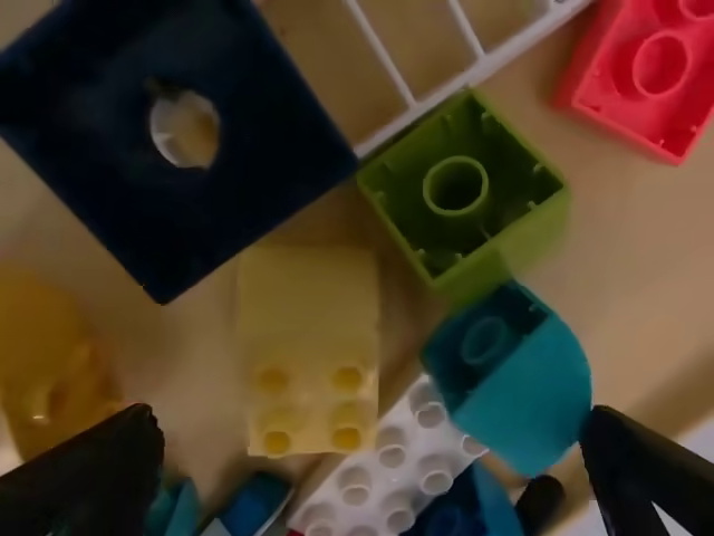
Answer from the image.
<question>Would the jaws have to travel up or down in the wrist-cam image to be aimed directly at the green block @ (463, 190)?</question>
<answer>up</answer>
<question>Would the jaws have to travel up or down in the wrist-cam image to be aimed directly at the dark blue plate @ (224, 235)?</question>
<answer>up</answer>
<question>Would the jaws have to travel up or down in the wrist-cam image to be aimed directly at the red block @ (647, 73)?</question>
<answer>up</answer>
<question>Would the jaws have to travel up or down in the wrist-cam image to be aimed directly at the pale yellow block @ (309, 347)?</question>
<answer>up</answer>
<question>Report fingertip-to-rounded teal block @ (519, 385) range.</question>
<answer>around 3.4 cm</answer>
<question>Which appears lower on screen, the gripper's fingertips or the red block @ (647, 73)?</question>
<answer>the gripper's fingertips</answer>
